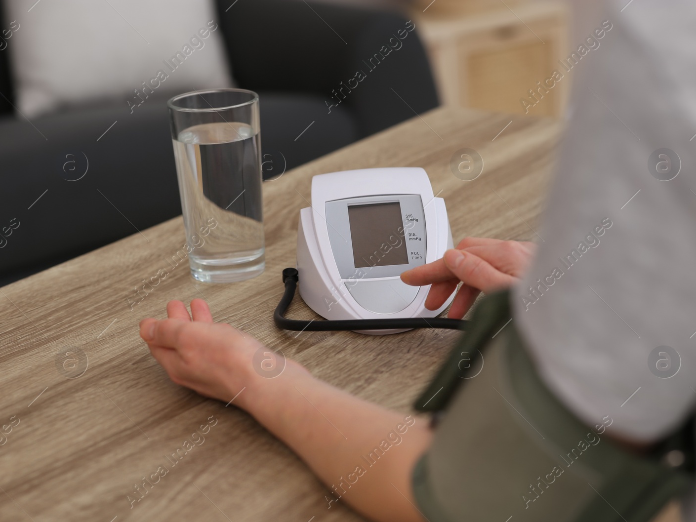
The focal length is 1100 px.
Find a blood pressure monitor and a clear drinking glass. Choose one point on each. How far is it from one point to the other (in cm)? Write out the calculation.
Blood pressure monitor: at (370, 243), depth ≈ 78.4 cm
Clear drinking glass: at (220, 181), depth ≈ 80.4 cm
Offset across the image ≈ 11.8 cm
Depth offset = 80.4 - 78.4 = 2.0 cm
Total distance = √(offset across the image² + depth offset²) = √(11.8² + 2.0²) = 12.0 cm
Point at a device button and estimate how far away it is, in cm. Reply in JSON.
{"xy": [383, 295], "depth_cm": 76.3}
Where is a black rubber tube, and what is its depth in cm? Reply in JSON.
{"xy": [348, 324], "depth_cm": 74.6}
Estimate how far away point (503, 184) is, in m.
0.98
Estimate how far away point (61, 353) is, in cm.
73.7
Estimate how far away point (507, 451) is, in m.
0.49
